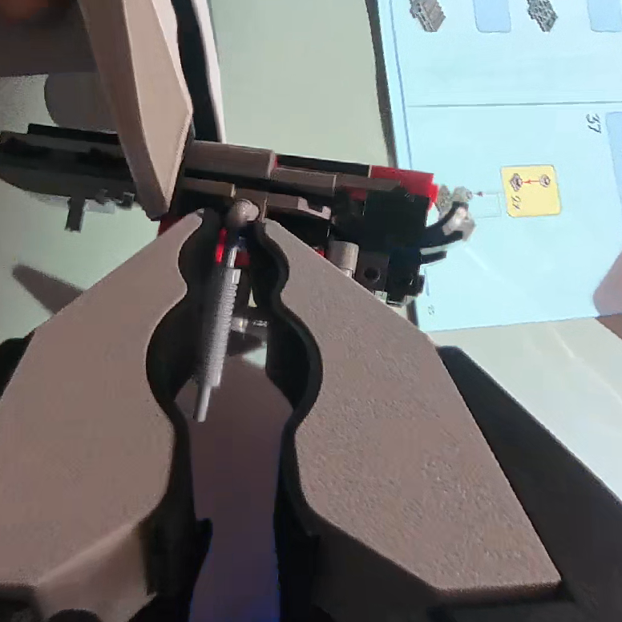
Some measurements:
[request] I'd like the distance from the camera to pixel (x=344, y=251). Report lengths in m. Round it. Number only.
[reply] 0.16
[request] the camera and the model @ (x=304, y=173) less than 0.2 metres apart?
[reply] yes
